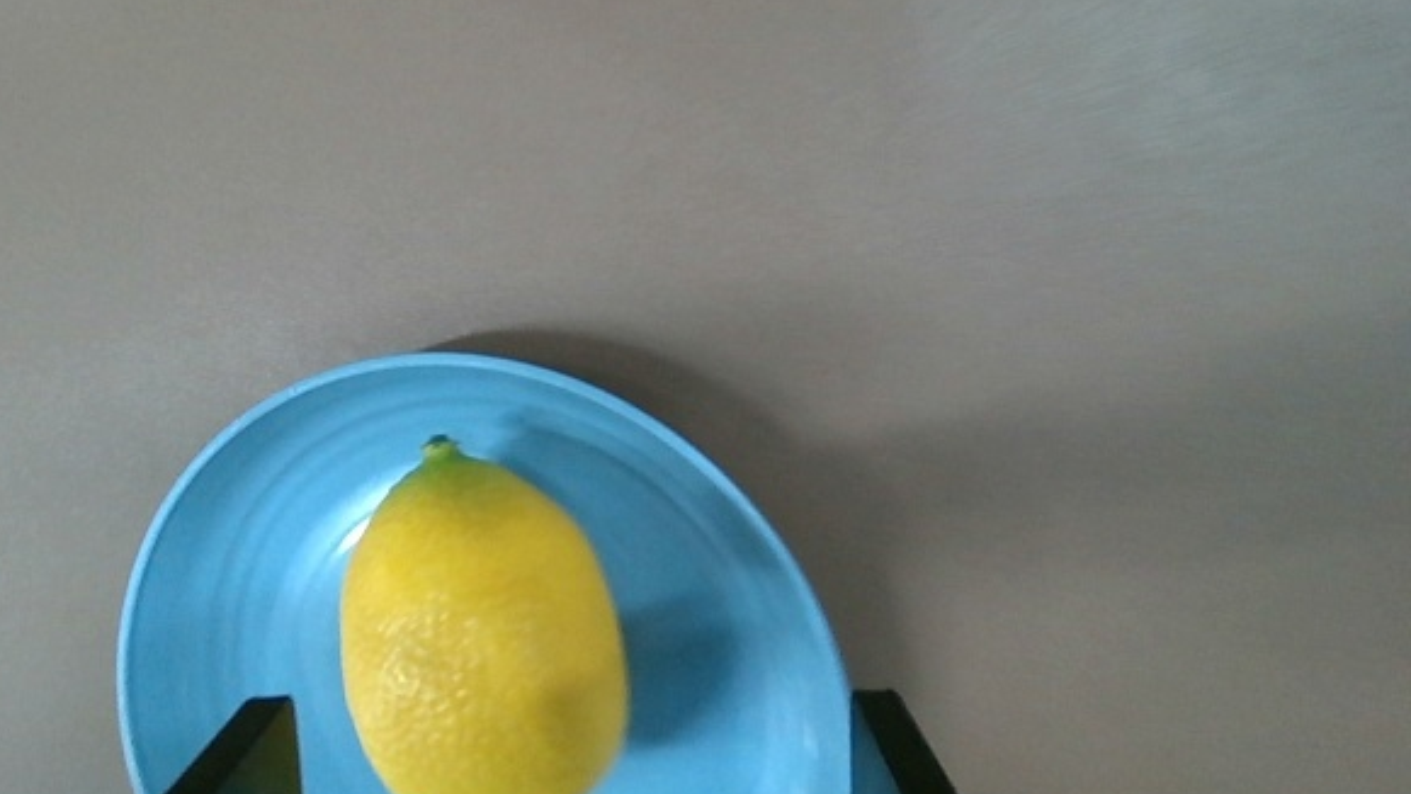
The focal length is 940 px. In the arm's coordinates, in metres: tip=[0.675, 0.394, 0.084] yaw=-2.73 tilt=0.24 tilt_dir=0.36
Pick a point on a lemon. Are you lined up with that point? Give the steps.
Lemon: at (484, 644)
Spot straight below the gripper: (662, 573)
Error right in the picture: about -0.025 m
Error up in the picture: about 0.001 m
Picture right, in the arm's axes = (cos(yaw), sin(yaw)) = (cos(-2.73), sin(-2.73)) = (-0.916, -0.400)
Picture up, in the arm's axes = (-sin(yaw), cos(yaw)) = (0.400, -0.916)
Move = error right * picture right + error up * picture up = -0.025 * (-0.916, -0.400) + 0.001 * (0.400, -0.916) = (0.023, 0.009) m
Target = tip + move = (0.675, 0.394) + (0.023, 0.009) = (0.698, 0.403) m
Distance to move = sqrt(0.023^2 + 0.009^2) = 0.025 m
Lined up (within 0.02 m)? 0.025 >= 0.02, so no
